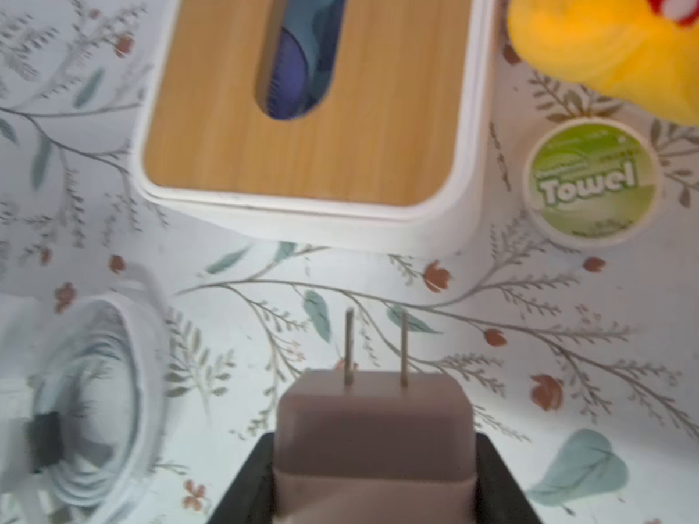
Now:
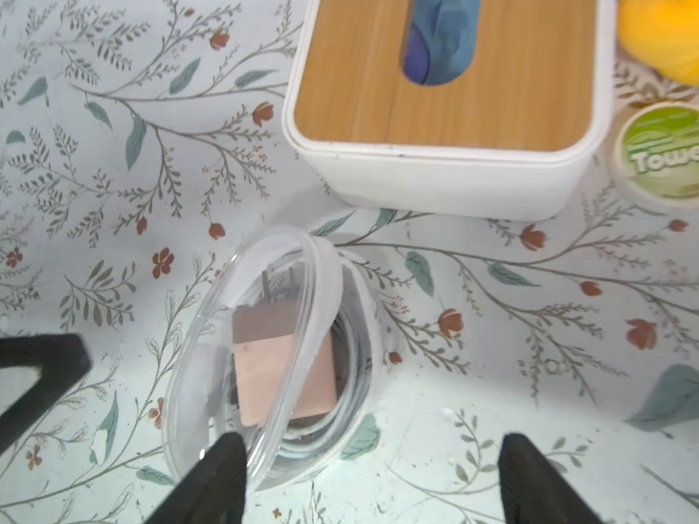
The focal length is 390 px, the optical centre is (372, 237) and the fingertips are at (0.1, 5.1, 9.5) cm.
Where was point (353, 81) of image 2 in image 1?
[205, 114]
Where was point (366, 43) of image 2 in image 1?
[222, 66]
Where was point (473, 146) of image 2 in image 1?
[324, 197]
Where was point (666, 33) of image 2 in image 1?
[556, 49]
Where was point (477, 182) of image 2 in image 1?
[338, 233]
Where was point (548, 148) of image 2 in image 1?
[403, 201]
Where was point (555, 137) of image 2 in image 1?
[411, 188]
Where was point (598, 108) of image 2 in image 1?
[461, 152]
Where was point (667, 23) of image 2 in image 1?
[554, 38]
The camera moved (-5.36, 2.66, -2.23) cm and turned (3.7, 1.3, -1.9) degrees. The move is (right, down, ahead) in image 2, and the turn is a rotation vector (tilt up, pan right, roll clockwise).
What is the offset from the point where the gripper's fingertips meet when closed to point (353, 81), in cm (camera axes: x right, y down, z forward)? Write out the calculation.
Match in image 1: (205, 114)
Lens distortion: small
Without the rotation = (205, 114) rotated by (-3.7, -1.3, 1.9) degrees = (201, 135)
Parallax in x = 201 − 353 = -152 px
Pixels from centre = 201 − 372 = -171 px
Depth = (focal length × move right − pixels from centre × move ahead) / parallax = (390 × (-5.36) − (-171) × (-2.23)) / (-152) = (-2090.4 − 381.33) / (-152) = -2471.73 / (-152) = 16.3 cm
Right of the camera ≈ -0.8 cm
Down from the camera ≈ -6.0 cm
From the fingertips = (right, down, depth) − fingertips = (-0.8, -6.0, 16.3) − (0.1, 5.1, 9.5) = (-0.9, -11.1, 6.8) cm
If I closed now, would that point be between the fingertips? no
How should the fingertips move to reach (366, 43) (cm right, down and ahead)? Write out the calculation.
Match in image 1: (222, 66)
Lens distortion: small
Without the rotation = (222, 66) rotated by (-3.7, -1.3, 1.9) degrees = (221, 89)
Parallax in x = 221 − 366 = -145 px
Pixels from centre = 221 − 372 = -151 px
Depth = (focal length × move right − pixels from centre × move ahead) / parallax = (390 × (-5.36) − (-151) × (-2.23)) / (-145) = (-2090.4 − 336.73) / (-145) = -2427.13 / (-145) = 16.7 cm
Right of the camera ≈ -0.3 cm
Down from the camera ≈ -7.8 cm
From the fingertips = (right, down, depth) − fingertips = (-0.3, -7.8, 16.7) − (0.1, 5.1, 9.5) = (-0.4, -12.9, 7.2) cm
If I closed now, would that point be between the fingertips? no
